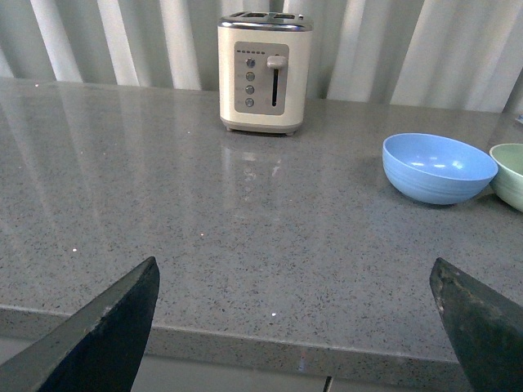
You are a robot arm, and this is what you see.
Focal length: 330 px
Q: distance gripper fingertips→the blue bowl @ x=438, y=167? No need to be exact. Say it as you would aloud.
A: Forty-three centimetres
Q: Relative to the hand, does the green bowl @ x=511, y=174 fall on the left or right?
A: Right
Q: Along the approach direction, how far must the gripper still advance to reach the green bowl @ x=511, y=174? No need to be exact. Say it as you would aloud.
A: Twenty-six centimetres
